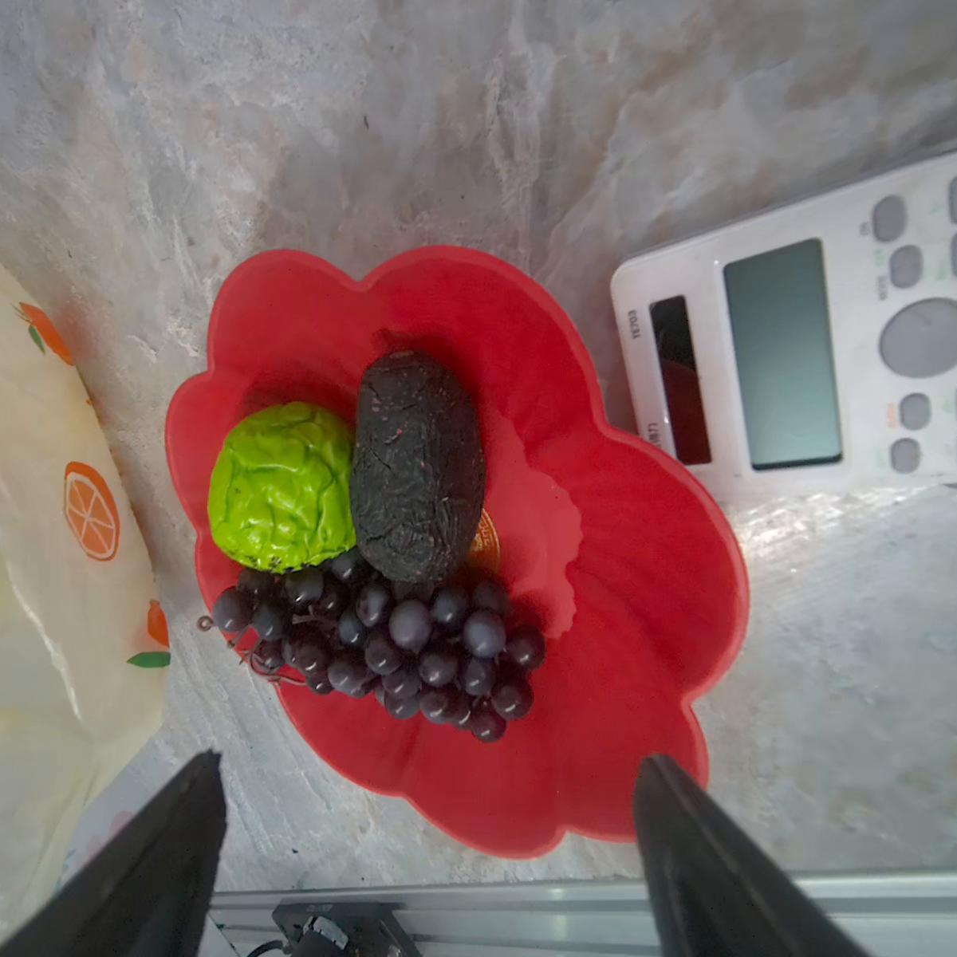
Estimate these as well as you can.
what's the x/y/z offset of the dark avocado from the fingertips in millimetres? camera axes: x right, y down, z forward [-3, -55, 94]
